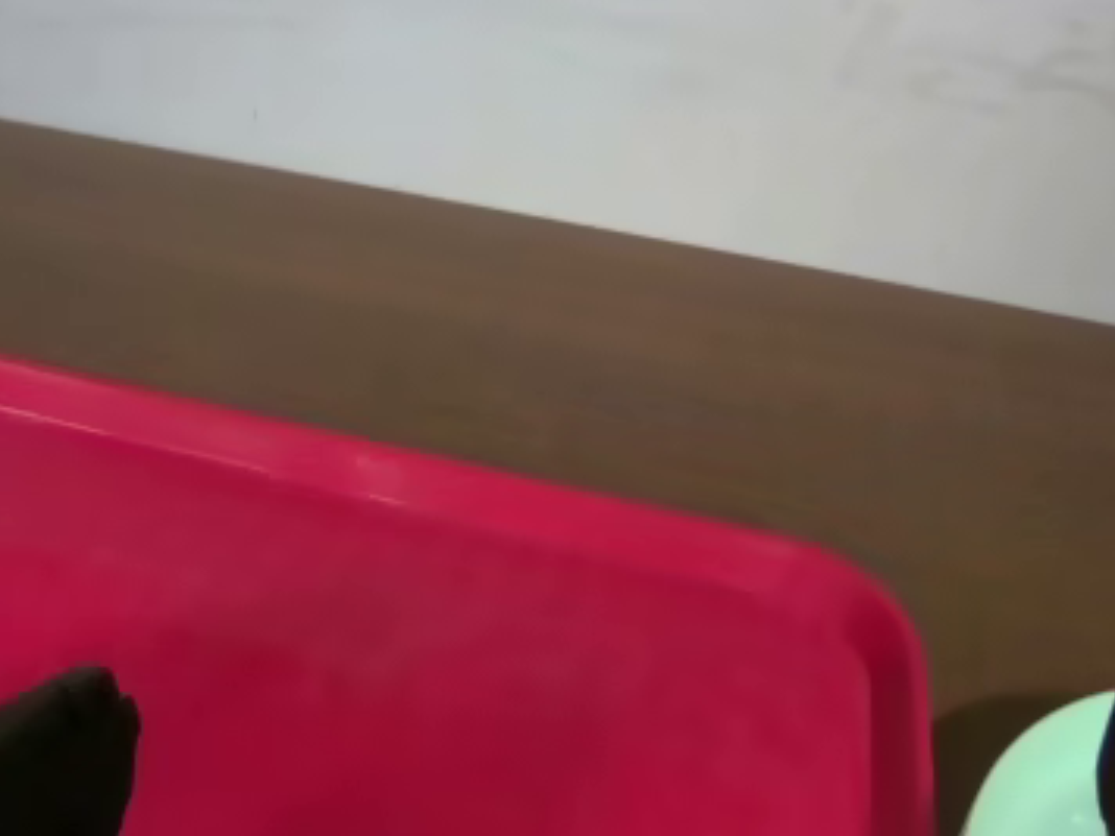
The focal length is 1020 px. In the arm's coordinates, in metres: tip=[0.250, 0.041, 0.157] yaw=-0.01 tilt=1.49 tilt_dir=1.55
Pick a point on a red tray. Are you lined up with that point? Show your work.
Red tray: pixel (534, 699)
Spot straight below the gripper: below the picture
Error right in the picture: about -0.005 m
Error up in the picture: about 0.149 m
Picture right, in the arm's axes = (cos(yaw), sin(yaw)) = (cos(-0.01), sin(-0.01)) = (1.000, -0.010)
Picture up, in the arm's axes = (-sin(yaw), cos(yaw)) = (0.010, 1.000)
Move = error right * picture right + error up * picture up = -0.005 * (1.000, -0.010) + 0.149 * (0.010, 1.000) = (-0.004, 0.149) m
Target = tip + move = (0.250, 0.041) + (-0.004, 0.149) = (0.246, 0.190) m
Length of the move = sqrt((-0.004)^2 + 0.149^2) = 0.149 m
Lined up (within 0.02 m)? 0.149 >= 0.02, so no
